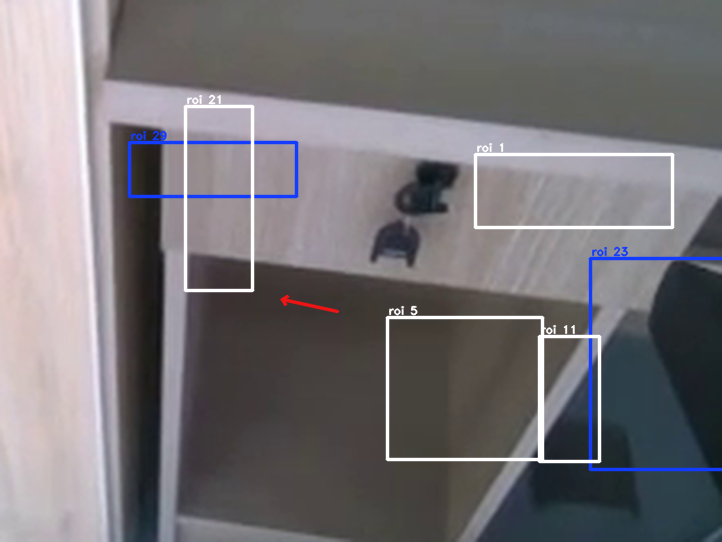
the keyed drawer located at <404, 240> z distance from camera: 0.612 meters
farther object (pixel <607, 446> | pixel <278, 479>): pixel <607, 446>
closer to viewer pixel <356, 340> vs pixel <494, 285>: pixel <494, 285>
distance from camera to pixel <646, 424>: 1.332 meters
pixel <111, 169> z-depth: 0.585 meters
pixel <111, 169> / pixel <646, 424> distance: 0.911 meters
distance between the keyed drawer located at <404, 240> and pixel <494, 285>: 0.091 meters
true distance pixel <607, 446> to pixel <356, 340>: 0.334 meters
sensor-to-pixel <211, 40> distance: 0.559 meters
